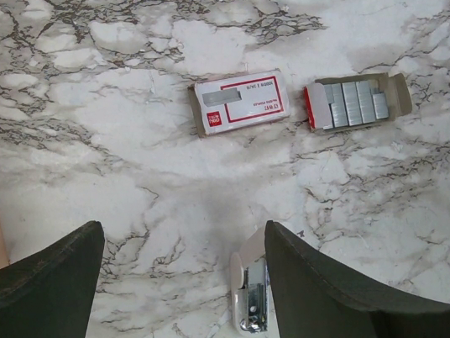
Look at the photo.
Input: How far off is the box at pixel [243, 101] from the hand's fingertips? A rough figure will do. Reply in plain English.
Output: From the end effector fingertips to the box at pixel [243, 101] it is 0.14 metres.
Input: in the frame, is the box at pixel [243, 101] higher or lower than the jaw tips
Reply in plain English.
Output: The box at pixel [243, 101] is higher in the frame.
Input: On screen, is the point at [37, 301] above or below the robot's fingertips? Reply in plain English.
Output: In the picture, the point at [37, 301] is below the robot's fingertips.
